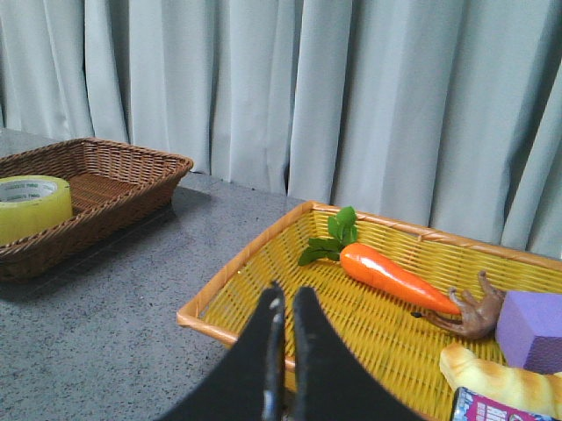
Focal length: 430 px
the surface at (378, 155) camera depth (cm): 67.9
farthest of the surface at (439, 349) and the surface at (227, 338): surface at (439, 349)
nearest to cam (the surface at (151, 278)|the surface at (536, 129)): surface at (151, 278)
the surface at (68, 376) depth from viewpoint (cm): 36.3
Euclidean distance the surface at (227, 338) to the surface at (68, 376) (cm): 15.1
